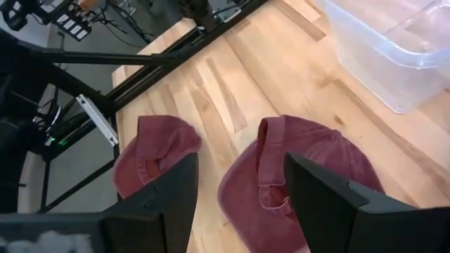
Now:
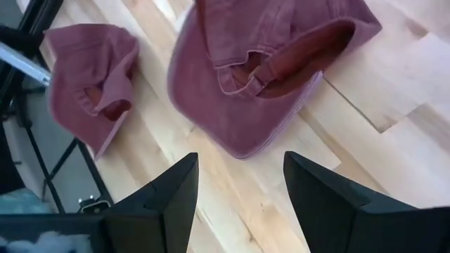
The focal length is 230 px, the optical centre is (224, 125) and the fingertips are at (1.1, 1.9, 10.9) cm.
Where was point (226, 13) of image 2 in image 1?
[276, 151]
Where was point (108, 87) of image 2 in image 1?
[164, 165]
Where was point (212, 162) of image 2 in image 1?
out of view
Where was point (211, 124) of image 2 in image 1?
[243, 226]
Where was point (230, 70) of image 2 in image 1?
[270, 189]
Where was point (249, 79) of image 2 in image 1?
[284, 201]
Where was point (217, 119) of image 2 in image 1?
[249, 224]
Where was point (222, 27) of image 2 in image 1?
[272, 159]
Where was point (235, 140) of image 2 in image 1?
[260, 247]
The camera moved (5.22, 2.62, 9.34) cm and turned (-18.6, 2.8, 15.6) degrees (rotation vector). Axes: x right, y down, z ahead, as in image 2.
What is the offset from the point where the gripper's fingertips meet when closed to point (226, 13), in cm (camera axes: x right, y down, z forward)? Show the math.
Same point in image 1: (276, 151)
Lens distortion: small
Corrected for the turn = (276, 151) rotated by (18.6, -2.8, -15.6) degrees = (260, 63)
Disparity in y = 63 - 13 = 50 px
Pixels from centre = 63 - 125 = -62 px
Depth = (focal length * move down - pixels from centre * move ahead) / disparity = (230 * 2.62 - (-62) * 9.34) / 50 = (602.6 - (-579.08)) / 50 = 1181.68 / 50 = 23.6 cm
Right of the camera = (x - centre x) * depth / focal length = (226 - 224) * 23.6 / 230 = 0.2 cm
Down from the camera = (y - centre y) * depth / focal length = (13 - 125) * 23.6 / 230 = -11.5 cm
From the fingertips = (right, down, depth) - fingertips = (0.2, -11.5, 23.6) - (1.1, 1.9, 10.9) = (-0.9, -13.4, 12.7) cm
Would closing now pinch that exact spot? no
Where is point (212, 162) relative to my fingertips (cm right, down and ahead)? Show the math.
Same point in image 1: out of view, so can't triangulate
Depth by eye ~ 29.7 cm
Right of the camera = (x - centre x) * depth / focal length = (212 - 224) * 29.7 / 230 = -1.5 cm
Down from the camera = (y - centre y) * depth / focal length = (162 - 125) * 29.7 / 230 = 4.8 cm
From the fingertips = (right, down, depth) - fingertips = (-1.5, 4.8, 29.7) - (1.1, 1.9, 10.9) = (-2.6, 2.9, 18.8) cm
Would closing now pinch that exact spot? no
